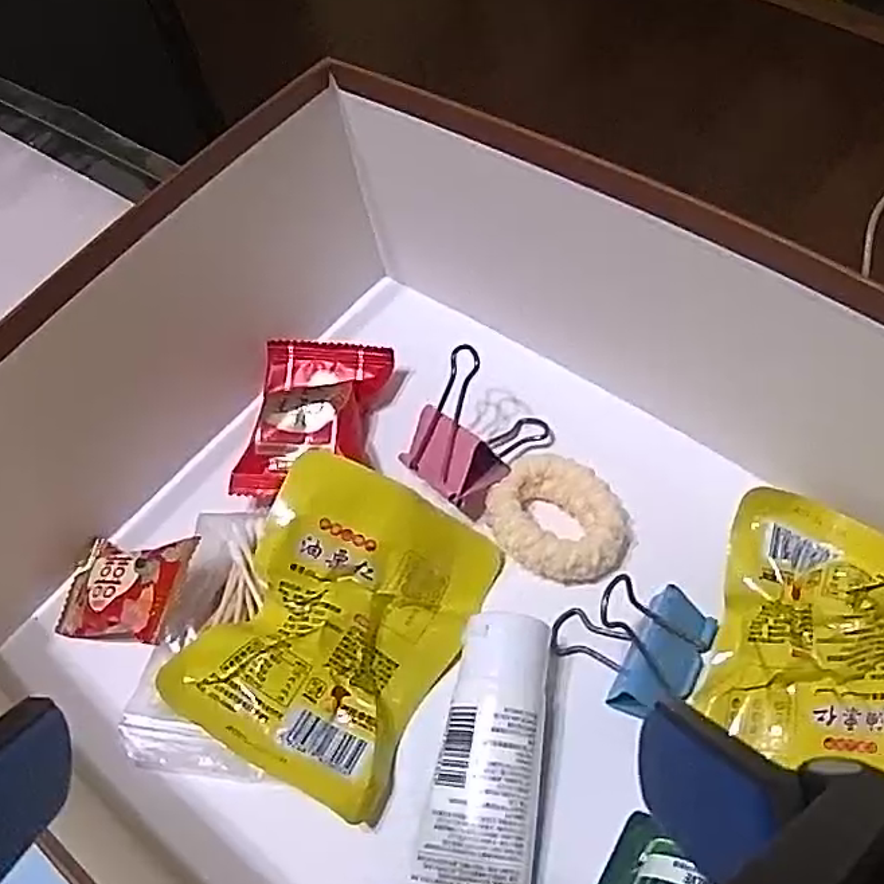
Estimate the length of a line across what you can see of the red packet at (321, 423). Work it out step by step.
Actual size ≈ 4.1 cm
Edge pixels: (261, 406), (364, 436)
Apparent size = √((364 − 261)² + (436 − 406)²) = 107 px
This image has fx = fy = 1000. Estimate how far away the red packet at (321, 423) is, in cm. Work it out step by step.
Depth = focal length × actual size / apparent size = 1000 × 4.1 / 107 = 38.3 cm
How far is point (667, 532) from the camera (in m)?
0.344
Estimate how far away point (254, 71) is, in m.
1.884
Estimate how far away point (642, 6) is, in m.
1.777
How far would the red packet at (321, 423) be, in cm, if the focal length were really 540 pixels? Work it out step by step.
Depth = focal length × actual size / apparent size = 540 × 4.1 / 107 = 20.7 cm
